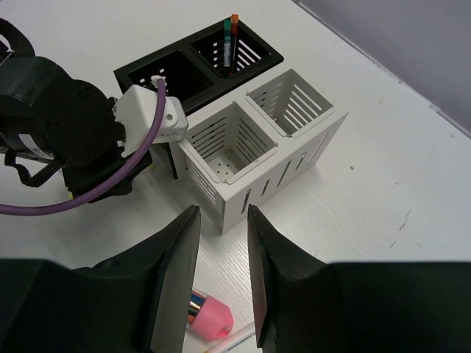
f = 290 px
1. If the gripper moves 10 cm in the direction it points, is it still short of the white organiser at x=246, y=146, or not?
yep
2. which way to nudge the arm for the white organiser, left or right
Right, I think.
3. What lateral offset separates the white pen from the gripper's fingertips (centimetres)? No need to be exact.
For the white pen: 2 cm to the right.
